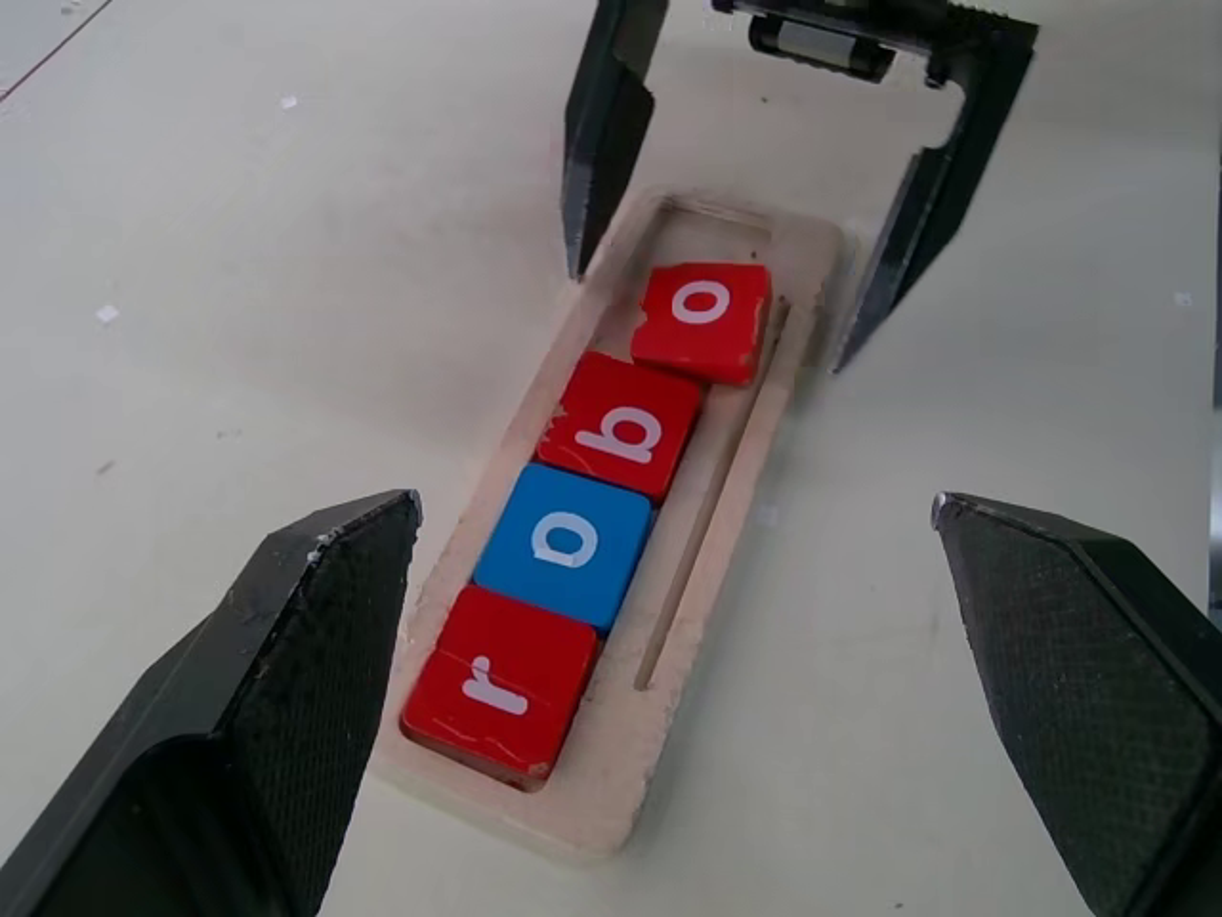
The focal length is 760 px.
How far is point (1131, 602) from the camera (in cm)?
6.7
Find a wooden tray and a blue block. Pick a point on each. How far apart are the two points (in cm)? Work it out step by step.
Wooden tray: pixel (583, 812), depth ≈ 14.3 cm
Blue block: pixel (562, 553), depth ≈ 16.1 cm
Difference across the image ≈ 4.8 cm
Depth difference = 16.1 − 14.3 = 1.8 cm
Total distance = √(difference across the image² + depth difference²) = √(4.8² + 1.8²) = 5.1 cm
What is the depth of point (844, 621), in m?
0.161
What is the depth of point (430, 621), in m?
0.160
